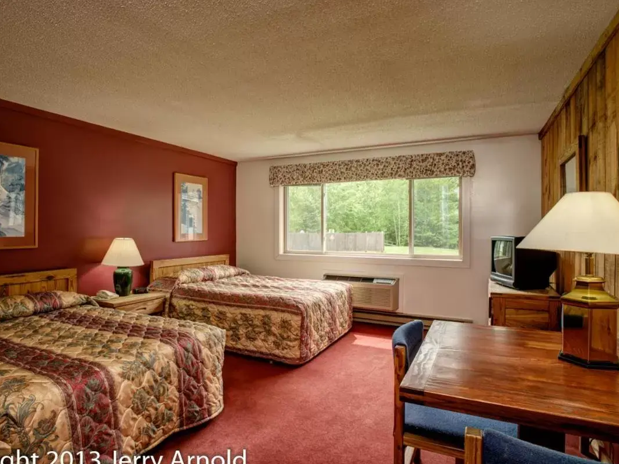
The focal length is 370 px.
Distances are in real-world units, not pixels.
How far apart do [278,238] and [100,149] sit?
2742 mm

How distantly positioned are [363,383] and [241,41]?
2713 millimetres

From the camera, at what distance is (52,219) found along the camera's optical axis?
11.2 ft

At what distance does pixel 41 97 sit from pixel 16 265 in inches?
57.3

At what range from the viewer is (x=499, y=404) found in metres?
1.15

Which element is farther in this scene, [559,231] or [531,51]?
[531,51]

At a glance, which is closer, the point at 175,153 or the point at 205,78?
the point at 205,78

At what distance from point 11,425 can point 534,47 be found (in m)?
3.28

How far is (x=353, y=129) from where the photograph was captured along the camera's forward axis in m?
4.08

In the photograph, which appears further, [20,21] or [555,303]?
[555,303]

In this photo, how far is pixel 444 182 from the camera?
190 inches

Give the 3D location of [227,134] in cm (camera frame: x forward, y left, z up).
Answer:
(422, 94, 112)

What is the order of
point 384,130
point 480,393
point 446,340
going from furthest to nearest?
point 384,130, point 446,340, point 480,393

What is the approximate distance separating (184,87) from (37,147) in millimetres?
1642

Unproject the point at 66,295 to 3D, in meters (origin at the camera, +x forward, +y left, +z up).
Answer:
(3.08, 2.07, -0.54)

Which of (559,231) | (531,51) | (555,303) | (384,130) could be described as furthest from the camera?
(384,130)

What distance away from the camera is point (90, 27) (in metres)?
1.93

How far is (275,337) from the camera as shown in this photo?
3610mm

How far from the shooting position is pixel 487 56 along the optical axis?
7.78 feet

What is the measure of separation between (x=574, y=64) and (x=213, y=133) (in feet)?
10.8

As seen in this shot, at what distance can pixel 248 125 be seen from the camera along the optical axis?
384cm

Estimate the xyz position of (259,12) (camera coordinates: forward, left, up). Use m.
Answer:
(1.83, 0.25, 1.09)

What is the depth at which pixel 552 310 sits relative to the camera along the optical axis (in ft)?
9.75
